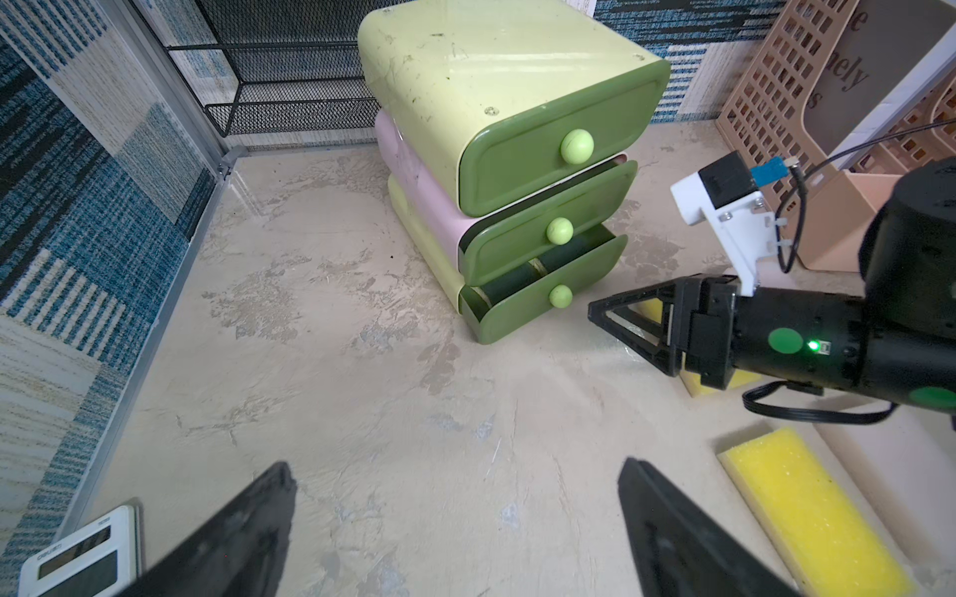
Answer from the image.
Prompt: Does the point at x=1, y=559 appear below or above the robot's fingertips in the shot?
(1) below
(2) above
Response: 1

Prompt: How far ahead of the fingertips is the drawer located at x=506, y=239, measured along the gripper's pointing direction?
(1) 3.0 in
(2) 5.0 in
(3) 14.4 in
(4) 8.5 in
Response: 4

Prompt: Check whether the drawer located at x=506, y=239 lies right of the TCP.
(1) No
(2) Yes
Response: 2

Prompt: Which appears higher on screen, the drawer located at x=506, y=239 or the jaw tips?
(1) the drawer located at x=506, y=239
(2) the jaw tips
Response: 1

